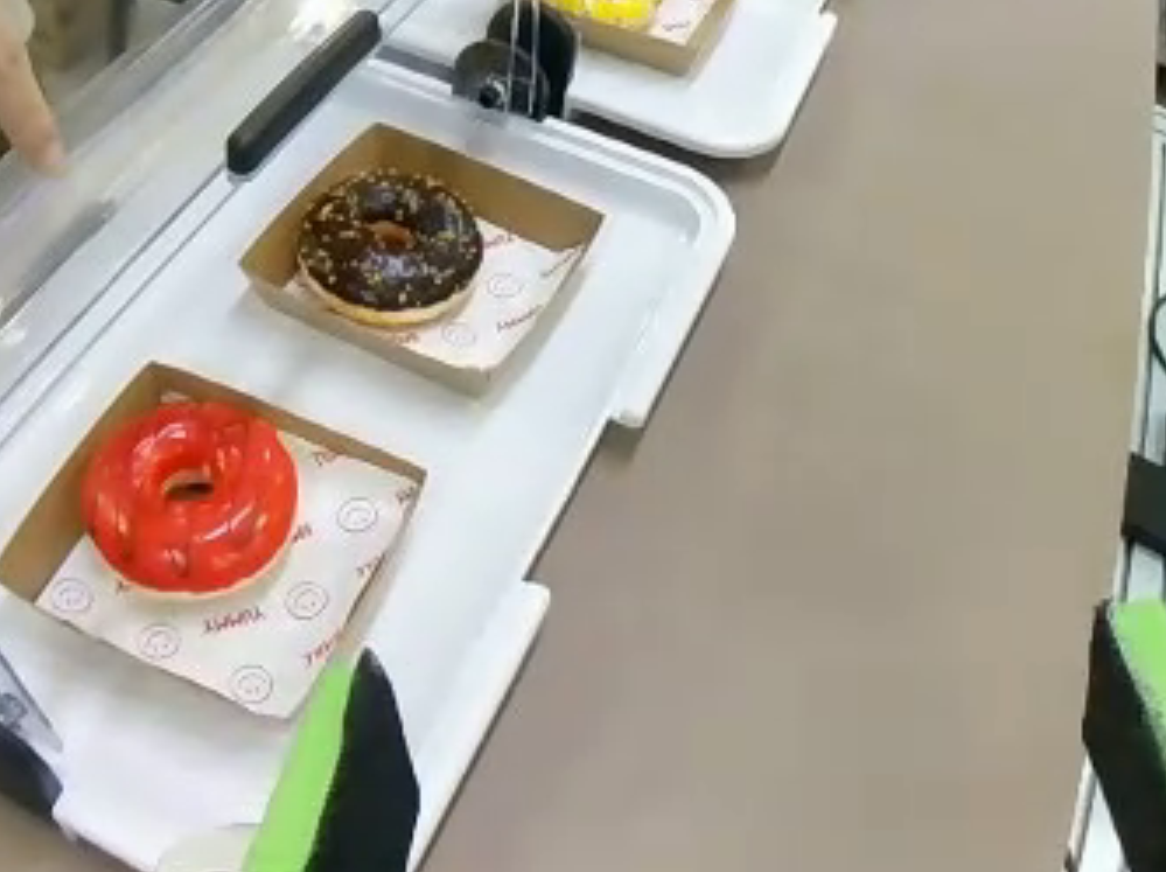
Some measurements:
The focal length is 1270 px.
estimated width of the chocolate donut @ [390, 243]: 90 millimetres
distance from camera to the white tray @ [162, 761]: 446 millimetres
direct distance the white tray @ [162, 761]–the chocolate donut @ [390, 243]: 276 millimetres
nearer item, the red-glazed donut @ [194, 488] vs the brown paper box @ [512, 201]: the red-glazed donut
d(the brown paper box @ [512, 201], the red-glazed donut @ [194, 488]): 238 millimetres
